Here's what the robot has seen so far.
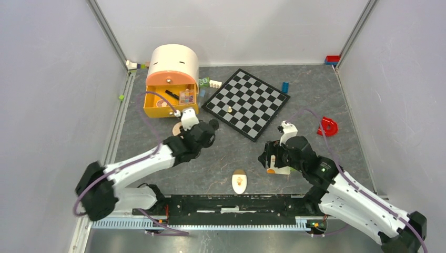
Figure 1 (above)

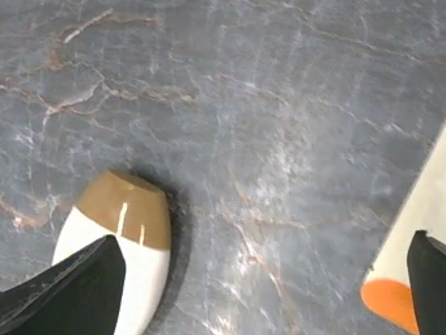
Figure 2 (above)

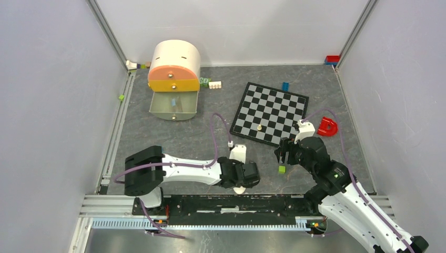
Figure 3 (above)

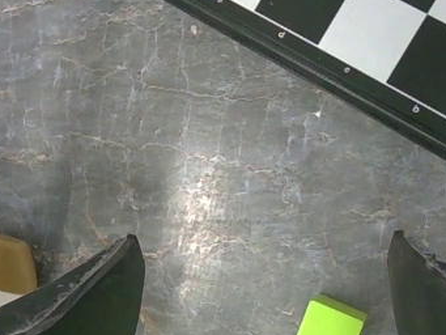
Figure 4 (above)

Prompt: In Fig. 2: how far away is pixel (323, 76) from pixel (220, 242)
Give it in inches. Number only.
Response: 3.6

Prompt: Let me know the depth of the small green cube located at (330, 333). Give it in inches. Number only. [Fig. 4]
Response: 9.4

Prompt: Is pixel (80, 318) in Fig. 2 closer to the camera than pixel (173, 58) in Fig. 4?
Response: yes

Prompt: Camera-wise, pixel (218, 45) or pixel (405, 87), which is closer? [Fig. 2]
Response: pixel (405, 87)

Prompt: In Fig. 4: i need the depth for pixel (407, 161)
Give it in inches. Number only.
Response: 10.2

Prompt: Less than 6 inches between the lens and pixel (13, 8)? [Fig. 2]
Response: no

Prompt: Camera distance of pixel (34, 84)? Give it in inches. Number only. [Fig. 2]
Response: 12.8

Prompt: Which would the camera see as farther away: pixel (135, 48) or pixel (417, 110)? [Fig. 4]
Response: pixel (135, 48)

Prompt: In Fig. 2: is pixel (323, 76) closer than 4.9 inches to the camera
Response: no

